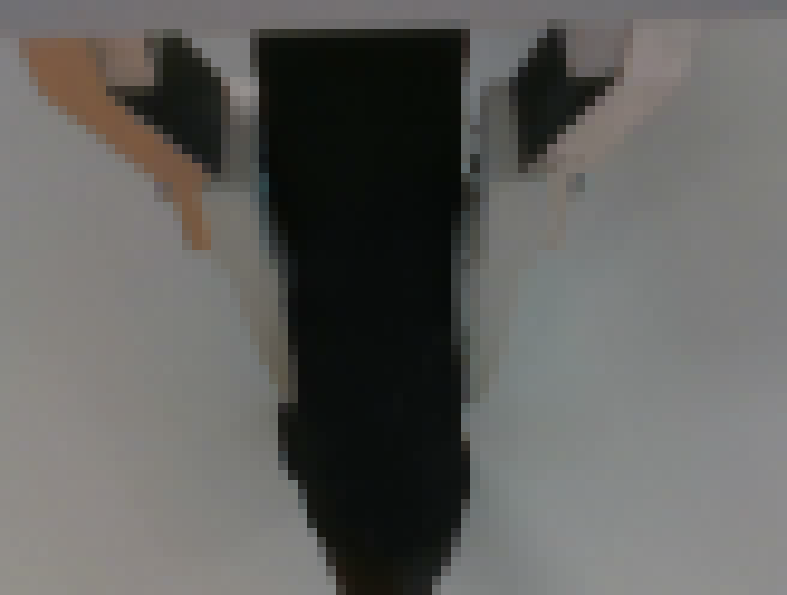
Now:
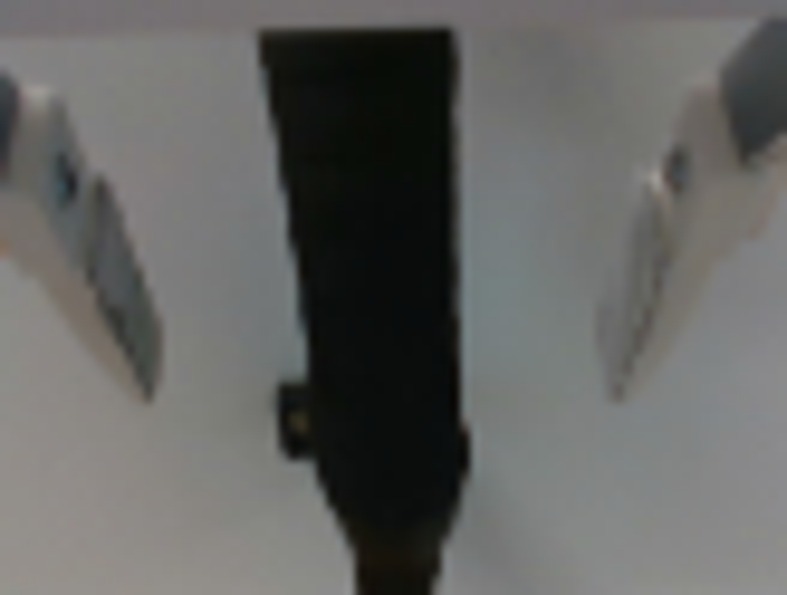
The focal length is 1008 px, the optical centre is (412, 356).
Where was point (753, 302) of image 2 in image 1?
[602, 345]
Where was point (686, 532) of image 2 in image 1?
[545, 590]
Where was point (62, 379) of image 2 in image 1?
out of view
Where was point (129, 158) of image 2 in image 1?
out of view
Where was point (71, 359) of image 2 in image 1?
out of view
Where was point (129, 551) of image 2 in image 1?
out of view
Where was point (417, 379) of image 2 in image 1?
moved
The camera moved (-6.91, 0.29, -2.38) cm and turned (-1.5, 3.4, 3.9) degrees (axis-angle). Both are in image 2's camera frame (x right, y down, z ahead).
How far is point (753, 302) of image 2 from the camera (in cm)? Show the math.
Same point in image 1: (602, 345)
Lens distortion: small
Corrected for the turn = (602, 345) rotated by (1.5, -3.4, -3.9) degrees = (539, 308)
Parallax in x = 539 - 753 = -214 px
Pixels from centre = 539 - 412 = 127 px
Depth = (focal length × move right - pixels from centre × move ahead) / parallax = (1008 × (-6.91) - 127 × (-2.38)) / (-214) = (-6965.28 - (-302.26)) / (-214) = -6663.02 / (-214) = 31.1 cm
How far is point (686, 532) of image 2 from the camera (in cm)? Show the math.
Same point in image 1: (545, 590)
Lens distortion: small
Corrected for the turn = (545, 590) rotated by (1.5, -3.4, -3.9) degrees = (499, 554)
Parallax in x = 499 - 686 = -187 px
Pixels from centre = 499 - 412 = 87 px
Depth = (focal length × move right - pixels from centre × move ahead) / parallax = (1008 × (-6.91) - 87 × (-2.38)) / (-187) = (-6965.28 - (-207.06)) / (-187) = -6758.22 / (-187) = 36.1 cm
